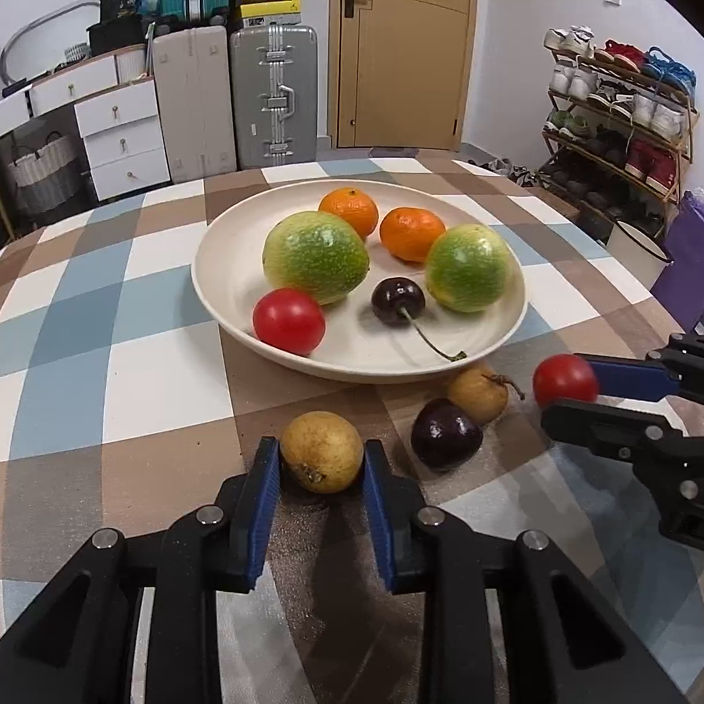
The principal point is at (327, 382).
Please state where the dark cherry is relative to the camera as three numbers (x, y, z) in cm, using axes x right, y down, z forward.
(4.6, 2.8, 12.0)
